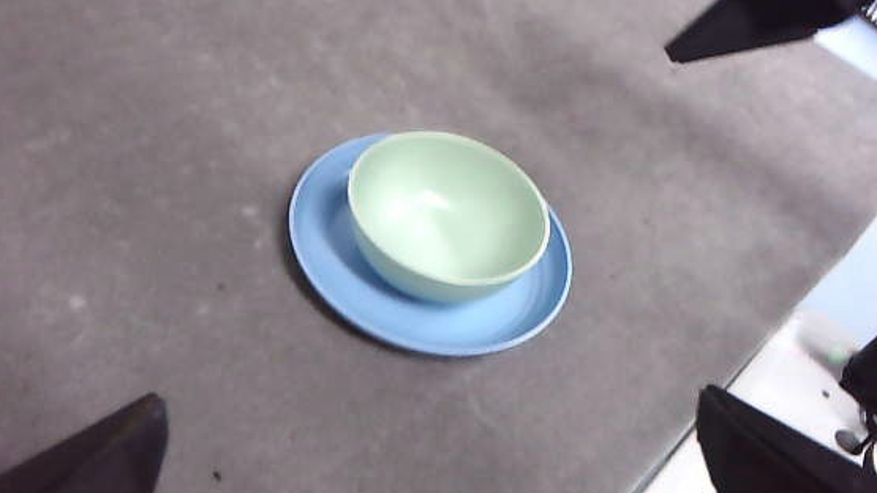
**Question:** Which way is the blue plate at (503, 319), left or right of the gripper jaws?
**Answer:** right

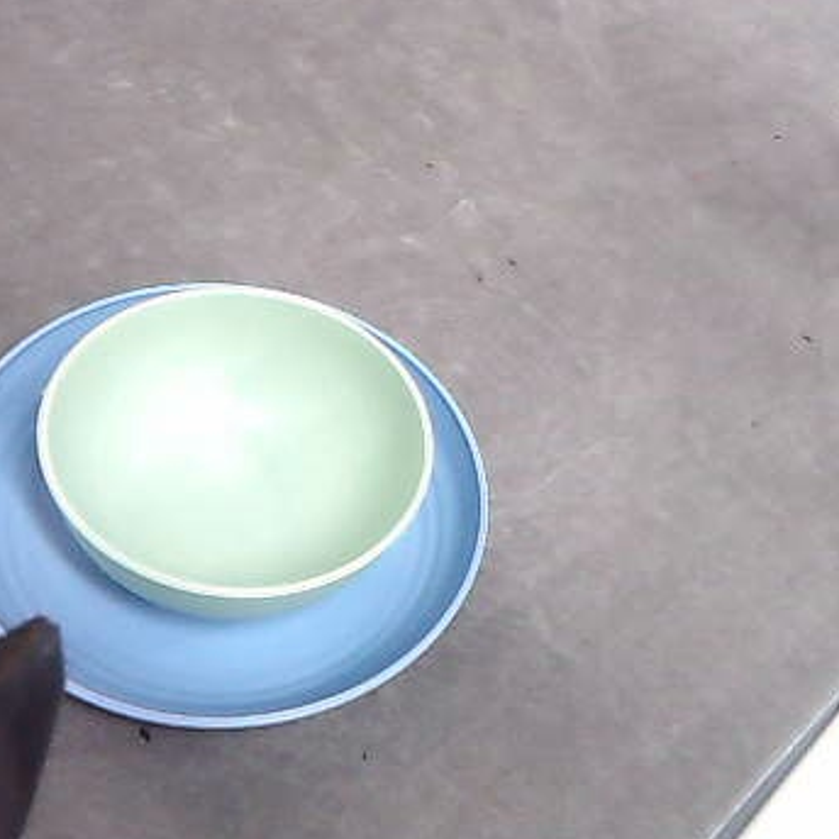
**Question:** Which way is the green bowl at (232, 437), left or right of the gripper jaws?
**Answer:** left

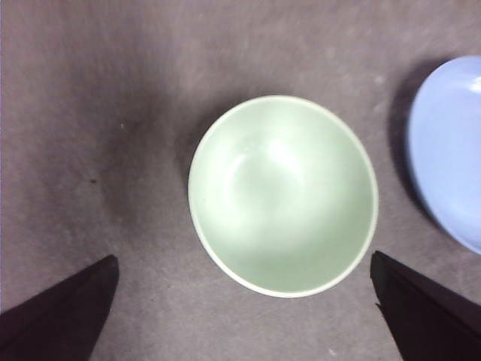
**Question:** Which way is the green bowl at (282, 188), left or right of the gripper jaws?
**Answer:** right

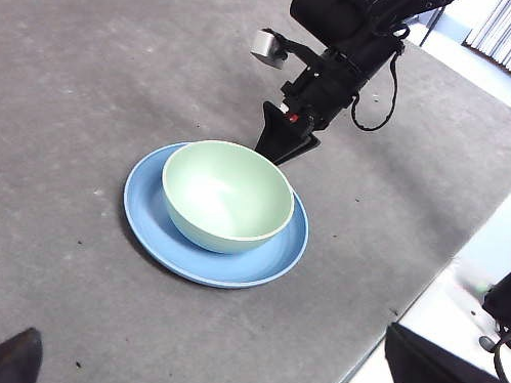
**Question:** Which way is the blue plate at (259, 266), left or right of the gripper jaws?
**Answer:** right

